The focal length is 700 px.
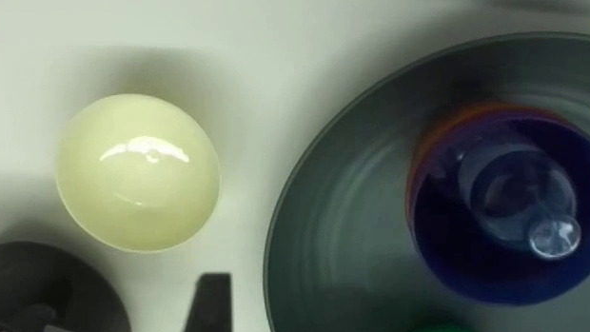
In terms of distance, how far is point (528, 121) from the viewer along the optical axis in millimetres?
271

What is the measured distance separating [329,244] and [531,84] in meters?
0.131

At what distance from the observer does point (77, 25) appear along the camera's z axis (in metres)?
0.359

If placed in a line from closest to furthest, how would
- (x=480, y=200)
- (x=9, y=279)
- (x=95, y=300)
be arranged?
(x=480, y=200)
(x=9, y=279)
(x=95, y=300)

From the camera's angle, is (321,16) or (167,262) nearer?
(321,16)

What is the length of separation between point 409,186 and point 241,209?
114 mm

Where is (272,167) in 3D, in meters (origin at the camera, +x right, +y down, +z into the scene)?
(-0.012, 0.001, 0.378)

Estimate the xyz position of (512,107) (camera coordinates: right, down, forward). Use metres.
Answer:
(0.086, -0.023, 0.279)

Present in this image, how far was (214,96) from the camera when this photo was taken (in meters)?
0.367

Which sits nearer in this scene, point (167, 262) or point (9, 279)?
point (9, 279)

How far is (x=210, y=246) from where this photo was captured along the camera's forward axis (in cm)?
38.9

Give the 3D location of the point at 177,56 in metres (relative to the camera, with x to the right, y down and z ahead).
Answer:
(-0.061, -0.056, 0.362)

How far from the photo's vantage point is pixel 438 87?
13.63 inches

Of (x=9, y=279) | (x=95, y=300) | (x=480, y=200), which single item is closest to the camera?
(x=480, y=200)

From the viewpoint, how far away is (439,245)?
0.285m

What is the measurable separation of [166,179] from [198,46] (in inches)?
2.77

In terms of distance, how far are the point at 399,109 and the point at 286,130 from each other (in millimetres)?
61

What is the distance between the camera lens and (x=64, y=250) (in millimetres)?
376

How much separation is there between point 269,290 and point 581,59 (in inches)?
7.36

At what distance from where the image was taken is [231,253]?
15.40 inches

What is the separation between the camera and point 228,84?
0.365 m

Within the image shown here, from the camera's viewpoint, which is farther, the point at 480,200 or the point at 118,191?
the point at 118,191

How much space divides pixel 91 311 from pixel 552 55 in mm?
261
